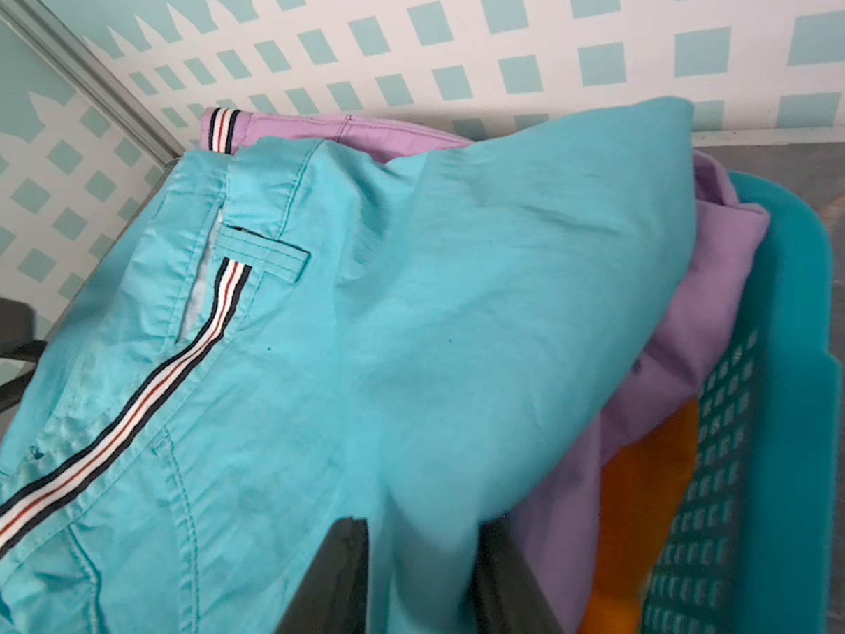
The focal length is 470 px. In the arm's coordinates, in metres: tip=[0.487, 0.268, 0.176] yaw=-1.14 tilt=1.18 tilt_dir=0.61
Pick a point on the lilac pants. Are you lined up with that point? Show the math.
Lilac pants: pixel (706, 285)
Where the gripper would land, going straight down: (420, 558)
Offset right in the picture: about 0.079 m
Offset up in the picture: about 0.076 m
Picture right, in the arm's axes = (cos(yaw), sin(yaw)) = (cos(-1.14), sin(-1.14)) = (0.418, -0.909)
Picture up, in the arm's axes = (-sin(yaw), cos(yaw)) = (0.909, 0.418)
Move = offset right * picture right + offset up * picture up = 0.079 * (0.418, -0.909) + 0.076 * (0.909, 0.418) = (0.102, -0.040) m
Goal = tip + move = (0.487, 0.268) + (0.102, -0.040) = (0.589, 0.228) m
Distance to move = sqrt(0.102^2 + (-0.040)^2) = 0.110 m
Lined up (within 0.02 m)? 0.110 >= 0.02, so no
